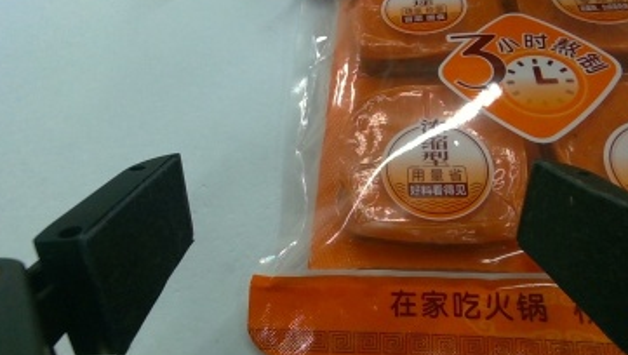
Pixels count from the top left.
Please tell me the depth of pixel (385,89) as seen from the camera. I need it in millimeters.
143 millimeters

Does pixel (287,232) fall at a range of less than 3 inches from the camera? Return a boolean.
false

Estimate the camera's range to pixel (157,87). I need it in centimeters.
19.3 centimeters

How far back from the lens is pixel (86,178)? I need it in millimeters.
170 millimeters

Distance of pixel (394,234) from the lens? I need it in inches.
4.7 inches

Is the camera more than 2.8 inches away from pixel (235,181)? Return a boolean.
true

